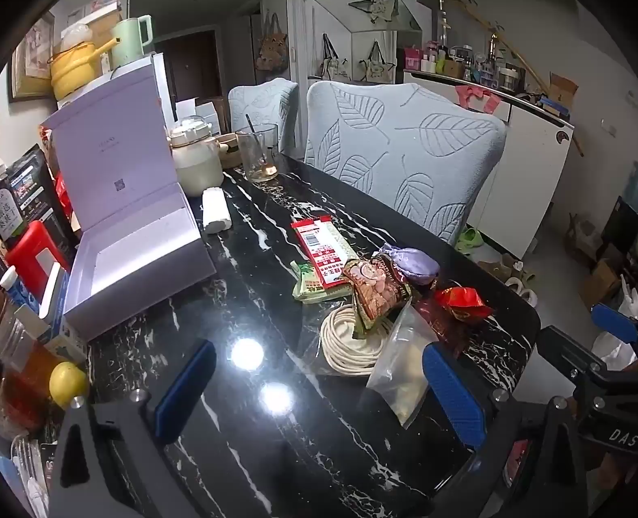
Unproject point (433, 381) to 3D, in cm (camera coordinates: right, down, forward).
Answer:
(5.0, 5.2, 9.0)

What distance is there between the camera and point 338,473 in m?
0.139

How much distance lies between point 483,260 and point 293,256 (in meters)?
1.481

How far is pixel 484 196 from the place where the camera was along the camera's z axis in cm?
131.8

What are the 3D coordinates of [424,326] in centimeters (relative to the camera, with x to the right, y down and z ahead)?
(8.9, 5.6, 19.2)

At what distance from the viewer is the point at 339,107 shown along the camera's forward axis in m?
0.484

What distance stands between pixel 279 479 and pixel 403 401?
0.388 feet

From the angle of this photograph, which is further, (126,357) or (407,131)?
(407,131)

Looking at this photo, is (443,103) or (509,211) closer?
(443,103)

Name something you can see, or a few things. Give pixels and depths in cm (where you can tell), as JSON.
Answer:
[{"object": "glossy black marbled counter", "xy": [237, 462], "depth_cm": 14.3}, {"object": "open lilac box", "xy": [143, 255], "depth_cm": 33.1}, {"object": "brown snack packet", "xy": [379, 292], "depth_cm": 21.0}, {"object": "red crinkled packet", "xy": [464, 304], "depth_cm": 20.5}, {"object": "coiled white cord", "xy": [350, 345]}, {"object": "lilac fabric pouch", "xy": [411, 263], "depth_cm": 24.5}]

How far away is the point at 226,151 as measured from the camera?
52.6cm

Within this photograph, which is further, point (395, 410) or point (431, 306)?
point (431, 306)

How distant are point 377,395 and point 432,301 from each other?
112mm

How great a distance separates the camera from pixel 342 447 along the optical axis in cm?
15.6

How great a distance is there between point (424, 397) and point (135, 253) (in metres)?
0.449

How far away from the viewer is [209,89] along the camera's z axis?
9.473 ft

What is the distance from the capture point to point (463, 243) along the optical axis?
1.397 metres

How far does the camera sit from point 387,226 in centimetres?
36.7
